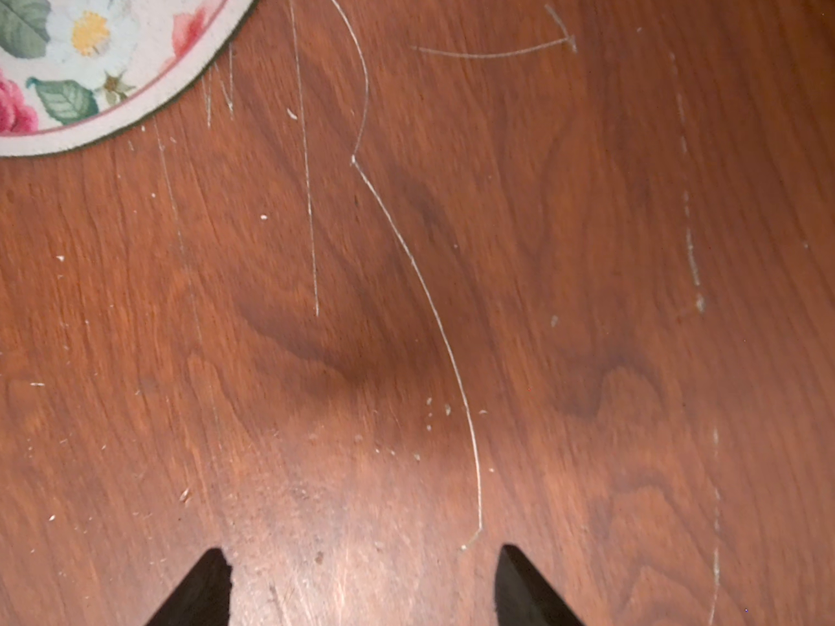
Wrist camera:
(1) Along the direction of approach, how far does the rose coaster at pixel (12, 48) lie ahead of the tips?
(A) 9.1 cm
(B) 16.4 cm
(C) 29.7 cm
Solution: (A) 9.1 cm
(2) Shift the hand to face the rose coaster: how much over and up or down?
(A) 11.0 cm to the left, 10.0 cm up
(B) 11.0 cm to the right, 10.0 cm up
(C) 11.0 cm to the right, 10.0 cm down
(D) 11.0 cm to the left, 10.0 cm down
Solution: (A) 11.0 cm to the left, 10.0 cm up
